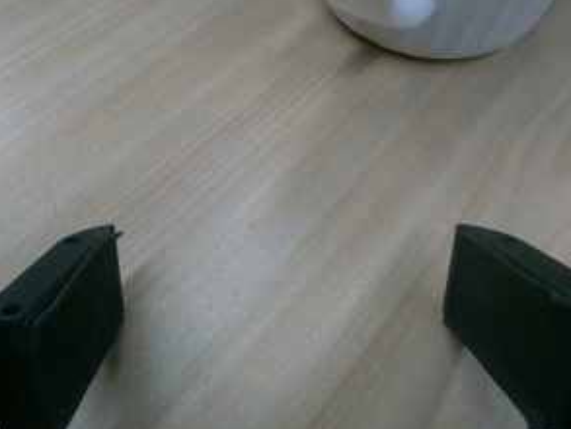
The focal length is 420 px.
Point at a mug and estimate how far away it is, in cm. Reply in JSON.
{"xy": [431, 20], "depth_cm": 13.6}
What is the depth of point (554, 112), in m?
0.138
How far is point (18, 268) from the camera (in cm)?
11.0
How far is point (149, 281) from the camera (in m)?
0.108
